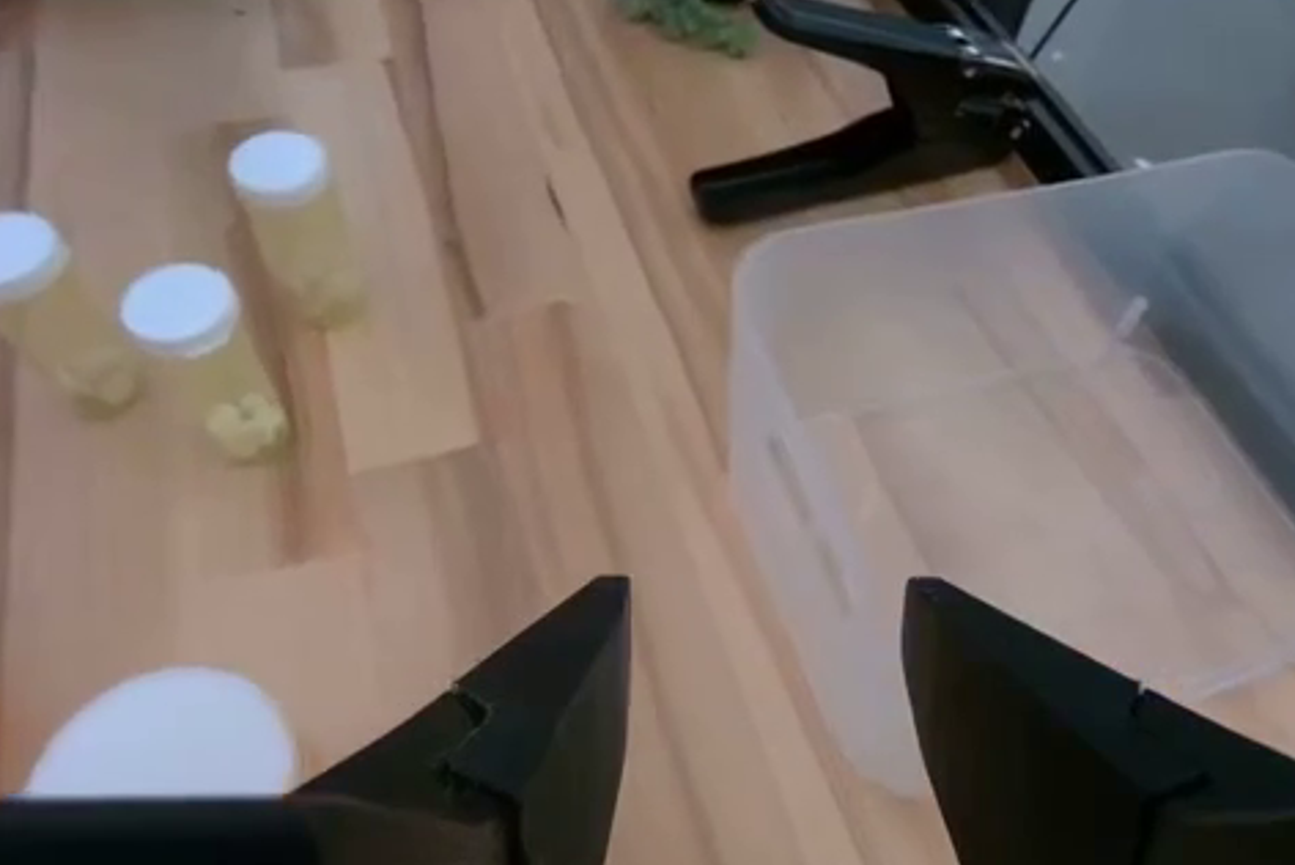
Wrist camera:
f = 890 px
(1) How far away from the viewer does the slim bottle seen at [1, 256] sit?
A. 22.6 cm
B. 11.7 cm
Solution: A
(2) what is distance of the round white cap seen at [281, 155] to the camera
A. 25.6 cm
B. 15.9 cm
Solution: A
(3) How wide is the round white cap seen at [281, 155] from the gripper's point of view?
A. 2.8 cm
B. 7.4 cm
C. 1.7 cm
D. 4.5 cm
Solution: A
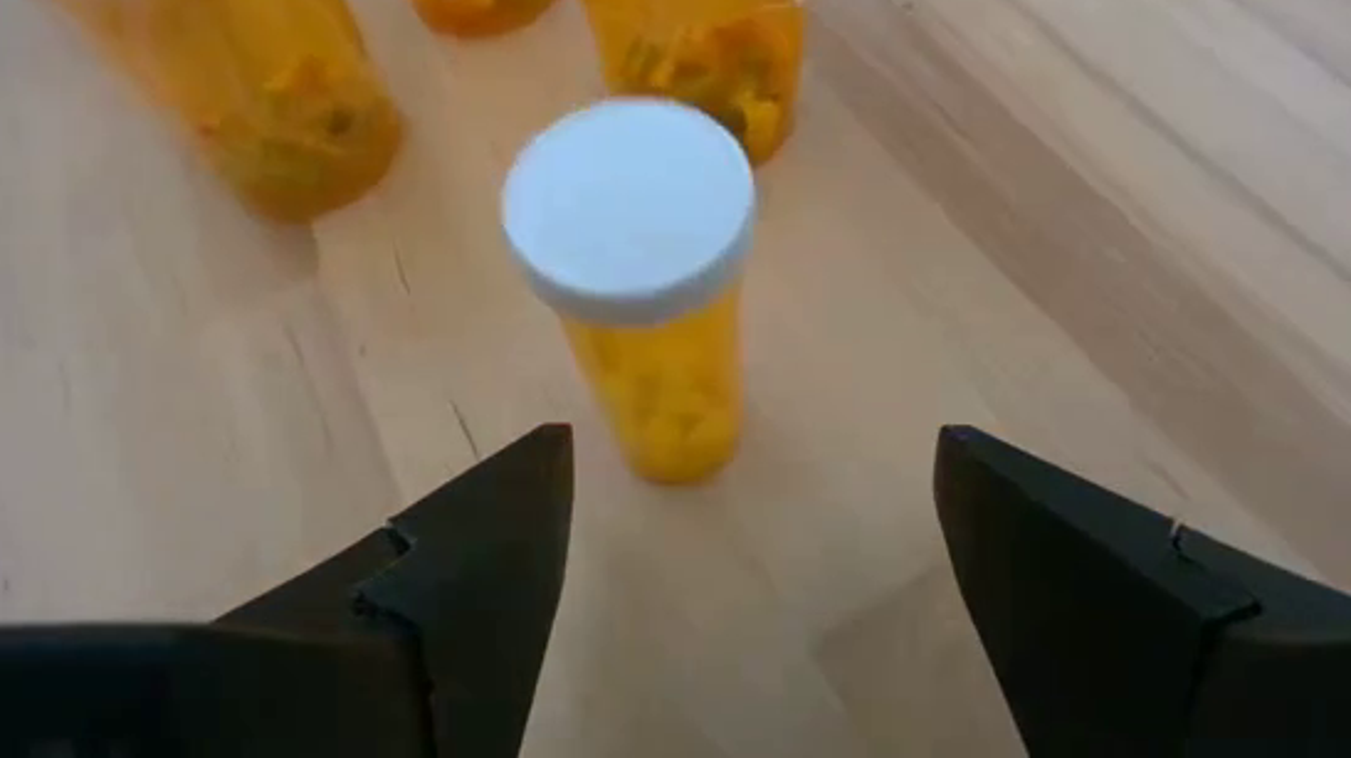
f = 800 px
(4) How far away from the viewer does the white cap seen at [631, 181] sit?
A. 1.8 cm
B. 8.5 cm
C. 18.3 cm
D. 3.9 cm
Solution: B
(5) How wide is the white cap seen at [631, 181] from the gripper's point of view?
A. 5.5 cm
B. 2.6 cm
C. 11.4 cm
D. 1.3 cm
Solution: B
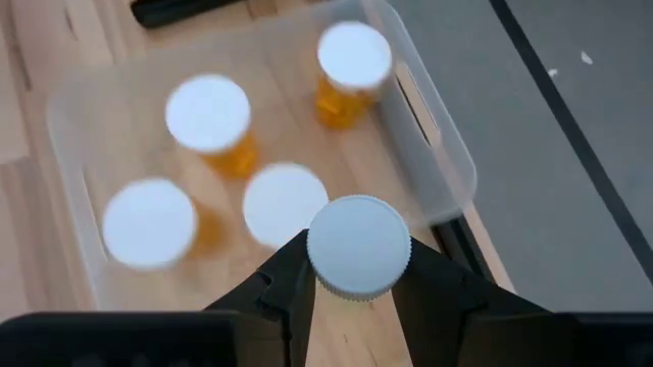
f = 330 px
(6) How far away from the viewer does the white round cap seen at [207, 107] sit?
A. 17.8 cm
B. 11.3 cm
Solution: A
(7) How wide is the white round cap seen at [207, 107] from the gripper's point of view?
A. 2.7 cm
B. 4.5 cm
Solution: B
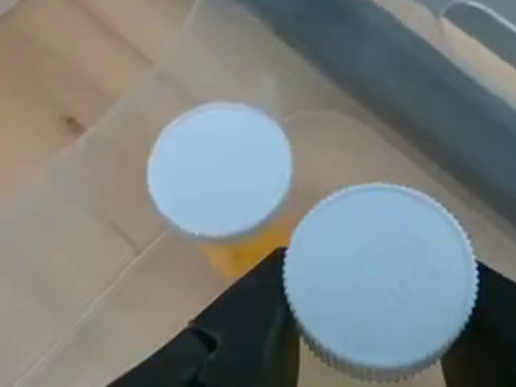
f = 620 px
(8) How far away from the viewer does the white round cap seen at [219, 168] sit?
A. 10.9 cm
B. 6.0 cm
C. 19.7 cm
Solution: A
